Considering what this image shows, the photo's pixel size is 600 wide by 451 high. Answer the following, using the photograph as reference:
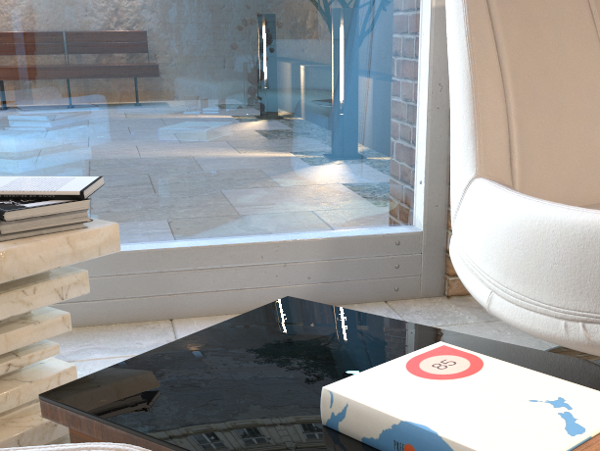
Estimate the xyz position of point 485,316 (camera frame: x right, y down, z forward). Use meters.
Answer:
(0.58, 0.28, 2.64)

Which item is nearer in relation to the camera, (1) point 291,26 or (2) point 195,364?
(2) point 195,364

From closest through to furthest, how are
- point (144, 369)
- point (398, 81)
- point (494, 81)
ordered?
point (144, 369) < point (494, 81) < point (398, 81)

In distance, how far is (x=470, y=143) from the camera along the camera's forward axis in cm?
211

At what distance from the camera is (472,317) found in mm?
2628

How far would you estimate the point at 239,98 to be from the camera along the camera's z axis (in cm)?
263

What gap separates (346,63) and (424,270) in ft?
2.28

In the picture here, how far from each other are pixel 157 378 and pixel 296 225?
1476 millimetres

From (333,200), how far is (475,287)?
905 mm

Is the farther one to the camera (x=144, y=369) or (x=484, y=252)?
(x=484, y=252)

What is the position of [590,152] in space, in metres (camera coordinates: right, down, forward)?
(0.77, -0.19, 2.29)

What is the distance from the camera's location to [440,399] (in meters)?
1.07

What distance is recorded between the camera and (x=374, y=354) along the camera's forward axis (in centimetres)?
139

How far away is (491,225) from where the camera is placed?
186cm

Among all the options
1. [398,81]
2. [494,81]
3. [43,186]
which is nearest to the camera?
[43,186]

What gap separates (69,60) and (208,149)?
459 mm

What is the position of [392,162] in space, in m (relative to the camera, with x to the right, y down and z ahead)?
(0.29, -0.20, 2.77)

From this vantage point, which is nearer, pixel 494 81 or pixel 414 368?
pixel 414 368

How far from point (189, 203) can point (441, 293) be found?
881 mm

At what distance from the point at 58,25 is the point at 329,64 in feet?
2.56

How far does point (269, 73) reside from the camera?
8.63ft

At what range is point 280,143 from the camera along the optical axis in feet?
8.79

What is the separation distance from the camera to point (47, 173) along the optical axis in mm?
2547
